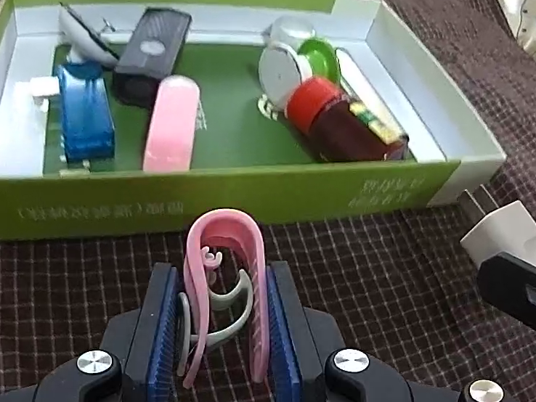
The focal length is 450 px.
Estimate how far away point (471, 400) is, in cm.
6.1
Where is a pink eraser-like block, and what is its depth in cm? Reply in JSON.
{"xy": [173, 132], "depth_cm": 17.5}
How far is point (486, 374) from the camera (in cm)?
14.6
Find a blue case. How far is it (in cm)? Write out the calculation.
Pixel: (86, 121)
Opposite edges: (60, 110), (109, 105)
Apparent span = √((109 − 60)² + (110 − 105)²) = 49 px
True span ≈ 2.1 cm
Distance from the camera = focal length × true span / apparent span = 450 × 2.1 / 49 = 19.3 cm
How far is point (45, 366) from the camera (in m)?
0.131
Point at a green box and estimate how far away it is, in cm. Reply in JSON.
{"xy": [189, 204], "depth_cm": 15.6}
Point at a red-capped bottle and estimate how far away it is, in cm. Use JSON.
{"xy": [346, 128], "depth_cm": 18.8}
